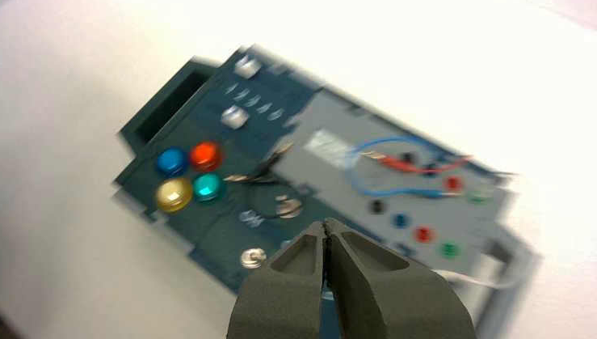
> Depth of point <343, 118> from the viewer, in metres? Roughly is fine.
~0.35 metres.
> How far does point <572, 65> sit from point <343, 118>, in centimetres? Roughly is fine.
~34 centimetres.
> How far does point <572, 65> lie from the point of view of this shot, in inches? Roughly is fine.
~17 inches.
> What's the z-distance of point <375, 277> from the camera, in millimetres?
~84 millimetres.
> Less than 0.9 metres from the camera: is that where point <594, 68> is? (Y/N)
Y.
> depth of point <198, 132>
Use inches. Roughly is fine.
~14 inches.
